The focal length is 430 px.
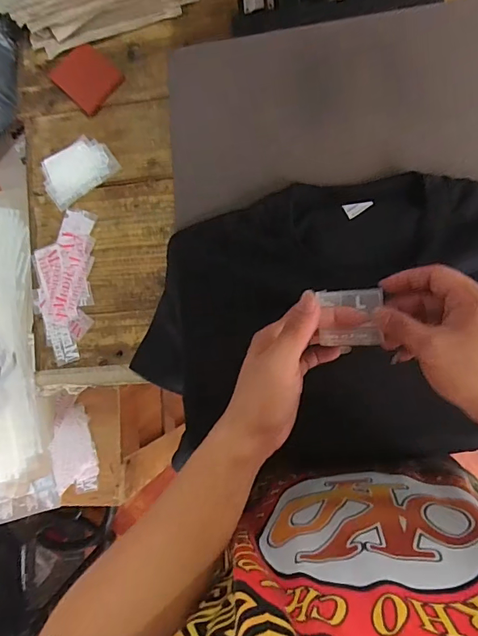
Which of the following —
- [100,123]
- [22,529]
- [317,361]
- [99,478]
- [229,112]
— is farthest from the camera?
[22,529]

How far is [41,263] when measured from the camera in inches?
25.27

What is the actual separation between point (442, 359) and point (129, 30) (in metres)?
0.65

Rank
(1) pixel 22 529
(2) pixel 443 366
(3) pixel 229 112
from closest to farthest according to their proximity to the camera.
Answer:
1. (2) pixel 443 366
2. (3) pixel 229 112
3. (1) pixel 22 529

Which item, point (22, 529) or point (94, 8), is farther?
point (22, 529)

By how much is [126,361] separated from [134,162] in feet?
0.95

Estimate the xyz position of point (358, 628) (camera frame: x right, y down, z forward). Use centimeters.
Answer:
(6.3, 16.3, 22.7)

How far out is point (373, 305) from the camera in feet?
1.18

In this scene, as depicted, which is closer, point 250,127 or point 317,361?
point 317,361

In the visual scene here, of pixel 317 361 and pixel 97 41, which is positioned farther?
pixel 97 41

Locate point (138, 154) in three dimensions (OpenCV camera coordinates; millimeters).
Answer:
(-147, -239, 631)

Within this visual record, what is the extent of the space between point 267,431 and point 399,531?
0.393 feet

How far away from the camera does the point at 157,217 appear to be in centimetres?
62.3

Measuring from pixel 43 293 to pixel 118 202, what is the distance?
177 mm

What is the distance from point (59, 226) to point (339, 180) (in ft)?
1.38

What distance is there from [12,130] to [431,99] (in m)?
0.68

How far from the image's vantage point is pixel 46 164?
64.8 centimetres

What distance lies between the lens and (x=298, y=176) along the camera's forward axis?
1.584ft

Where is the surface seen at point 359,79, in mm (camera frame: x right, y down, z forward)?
(132, -262, 474)

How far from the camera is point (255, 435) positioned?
31.5cm

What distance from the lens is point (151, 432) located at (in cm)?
84.1

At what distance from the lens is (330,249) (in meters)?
0.45

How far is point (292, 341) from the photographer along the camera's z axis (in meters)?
0.31
